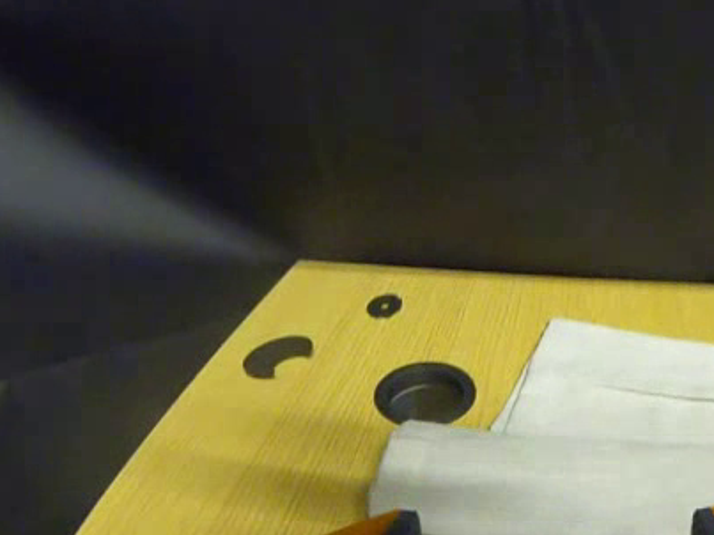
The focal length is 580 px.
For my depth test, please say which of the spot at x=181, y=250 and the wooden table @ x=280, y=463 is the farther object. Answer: The spot at x=181, y=250.
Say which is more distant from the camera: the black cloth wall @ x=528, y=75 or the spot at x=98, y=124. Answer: The spot at x=98, y=124.
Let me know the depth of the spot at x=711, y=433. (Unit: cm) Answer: 21.9 centimetres.
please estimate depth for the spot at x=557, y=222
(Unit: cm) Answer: 32.3 centimetres.
